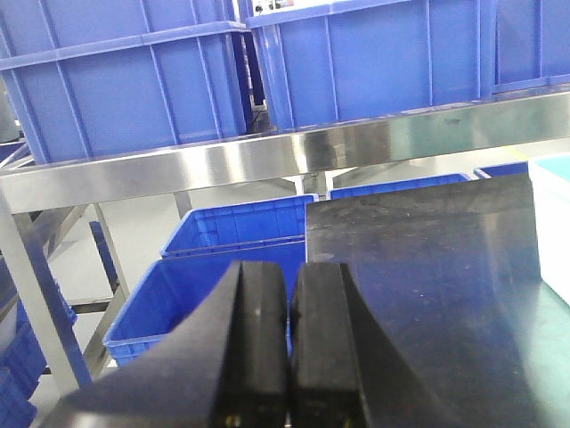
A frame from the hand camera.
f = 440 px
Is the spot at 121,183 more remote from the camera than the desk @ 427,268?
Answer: Yes.
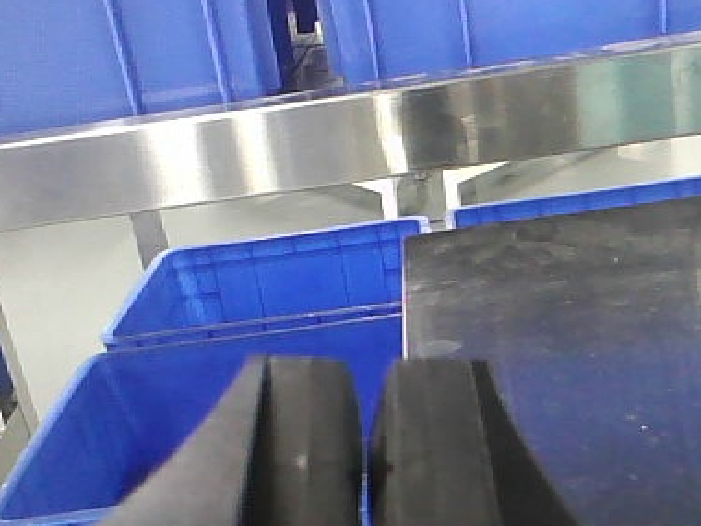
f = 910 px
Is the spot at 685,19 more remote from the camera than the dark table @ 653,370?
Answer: Yes.
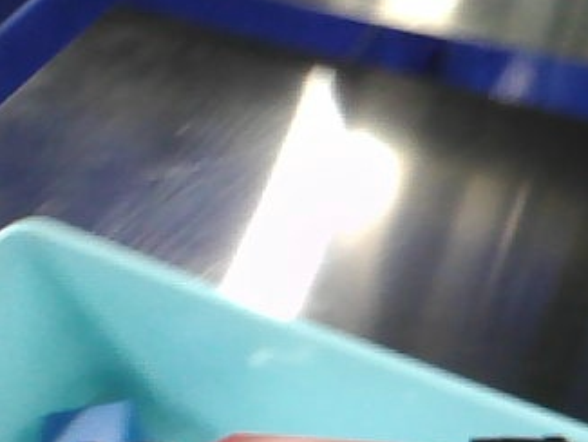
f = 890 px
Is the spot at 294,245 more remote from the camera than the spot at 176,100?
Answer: No.
